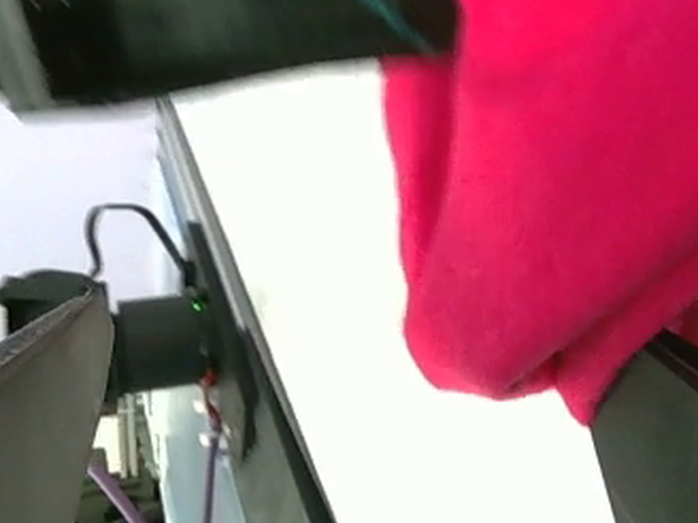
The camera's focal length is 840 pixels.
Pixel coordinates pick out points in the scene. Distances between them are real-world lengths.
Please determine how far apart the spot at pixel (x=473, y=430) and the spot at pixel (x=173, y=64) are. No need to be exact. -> 5 inches
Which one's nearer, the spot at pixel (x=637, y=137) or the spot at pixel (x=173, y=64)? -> the spot at pixel (x=637, y=137)
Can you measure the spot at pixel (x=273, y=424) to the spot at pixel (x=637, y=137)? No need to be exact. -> 14 inches
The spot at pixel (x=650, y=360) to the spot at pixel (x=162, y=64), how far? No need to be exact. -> 4 inches
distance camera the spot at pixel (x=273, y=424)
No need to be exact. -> 18 inches
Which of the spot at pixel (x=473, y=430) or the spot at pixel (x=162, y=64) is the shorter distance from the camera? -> the spot at pixel (x=162, y=64)
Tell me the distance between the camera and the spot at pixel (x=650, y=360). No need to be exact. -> 5 inches
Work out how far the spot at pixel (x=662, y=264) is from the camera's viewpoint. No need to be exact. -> 4 inches
